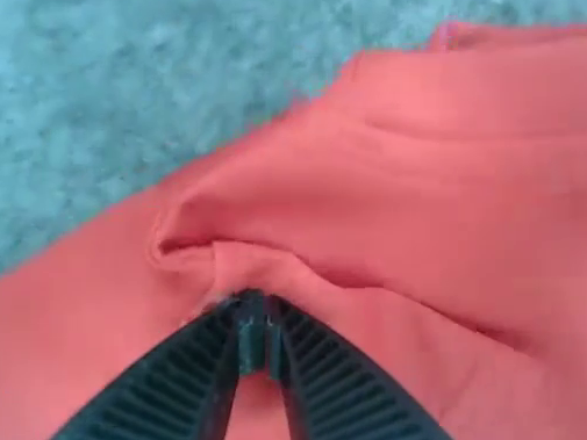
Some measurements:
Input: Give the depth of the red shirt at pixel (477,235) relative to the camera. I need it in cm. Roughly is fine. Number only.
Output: 13
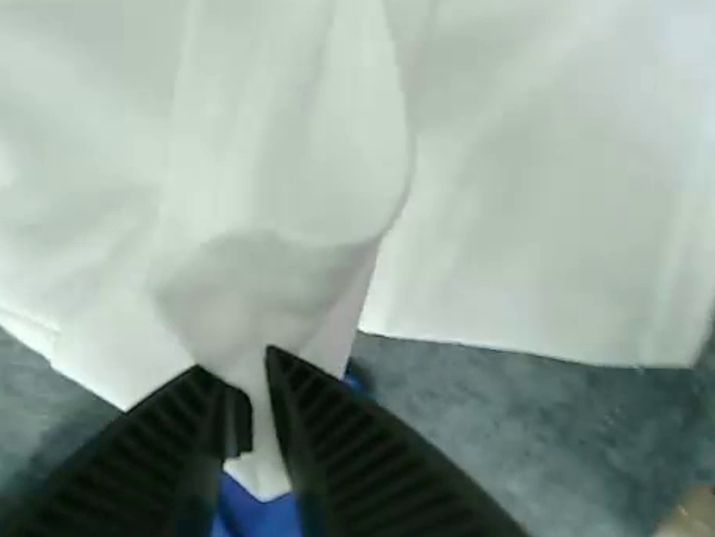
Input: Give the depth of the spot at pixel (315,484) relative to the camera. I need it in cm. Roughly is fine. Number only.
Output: 10
